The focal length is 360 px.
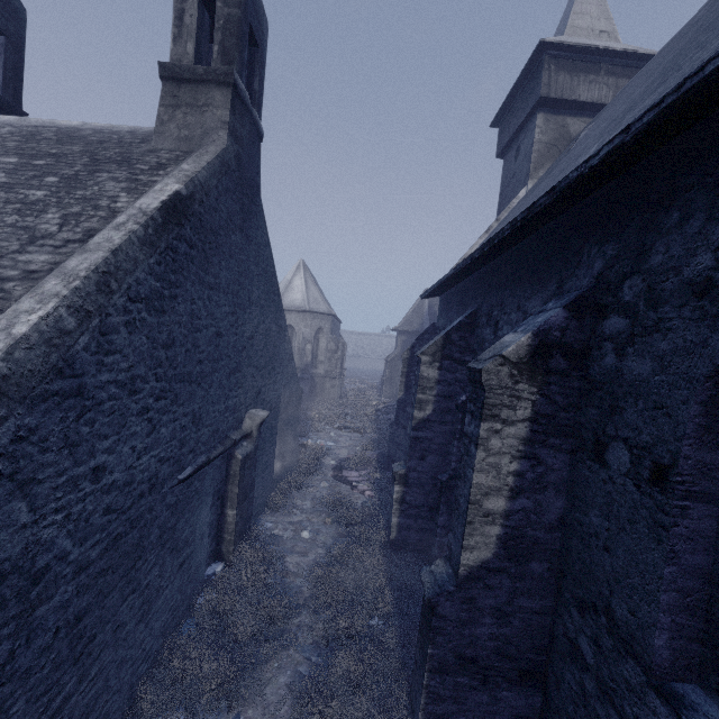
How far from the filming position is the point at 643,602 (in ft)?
9.76

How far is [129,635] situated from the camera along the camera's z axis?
4.43m

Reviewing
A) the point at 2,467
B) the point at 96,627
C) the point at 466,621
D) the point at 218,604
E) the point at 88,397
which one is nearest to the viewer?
the point at 2,467

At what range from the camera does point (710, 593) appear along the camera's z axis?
2783mm

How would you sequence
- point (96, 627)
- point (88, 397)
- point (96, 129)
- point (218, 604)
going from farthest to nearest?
point (96, 129) → point (218, 604) → point (96, 627) → point (88, 397)

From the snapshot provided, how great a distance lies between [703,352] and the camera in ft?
8.73

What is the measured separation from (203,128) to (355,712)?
9.24m

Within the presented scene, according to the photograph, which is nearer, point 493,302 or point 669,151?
point 669,151

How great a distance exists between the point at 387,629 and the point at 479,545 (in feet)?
10.8

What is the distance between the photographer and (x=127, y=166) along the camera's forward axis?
5.70m

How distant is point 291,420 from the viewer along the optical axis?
42.7 ft

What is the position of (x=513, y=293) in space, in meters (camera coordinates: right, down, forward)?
(2.72, -1.16, 6.32)

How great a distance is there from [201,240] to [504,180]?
13769mm

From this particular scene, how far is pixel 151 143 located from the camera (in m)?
6.57

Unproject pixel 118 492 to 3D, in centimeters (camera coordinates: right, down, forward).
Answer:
(-263, 145, 392)

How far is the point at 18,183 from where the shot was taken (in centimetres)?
505

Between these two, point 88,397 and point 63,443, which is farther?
point 88,397

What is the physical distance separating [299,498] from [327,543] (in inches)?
106

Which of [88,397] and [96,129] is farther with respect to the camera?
[96,129]

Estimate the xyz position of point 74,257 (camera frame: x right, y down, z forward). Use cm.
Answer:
(-273, -97, 345)

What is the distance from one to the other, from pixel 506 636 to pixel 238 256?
7.43 meters

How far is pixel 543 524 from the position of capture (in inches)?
166

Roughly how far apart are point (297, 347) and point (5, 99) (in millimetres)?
21855
